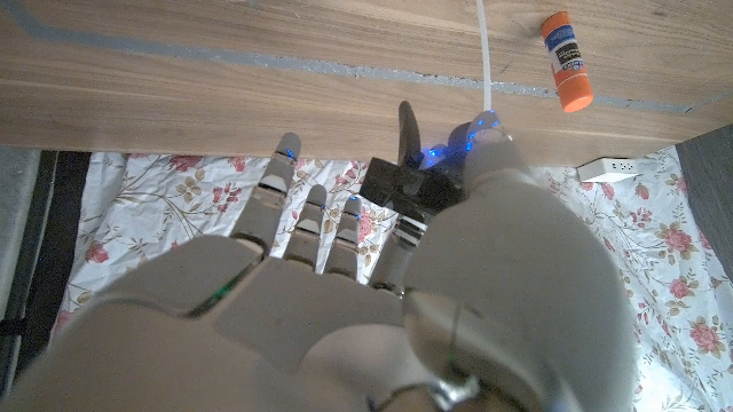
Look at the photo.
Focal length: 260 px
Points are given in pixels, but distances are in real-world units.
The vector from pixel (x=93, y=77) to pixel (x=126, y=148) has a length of 18.3 cm.
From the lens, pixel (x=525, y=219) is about 6.1 cm away.
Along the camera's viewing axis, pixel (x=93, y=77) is 30.7 cm out.
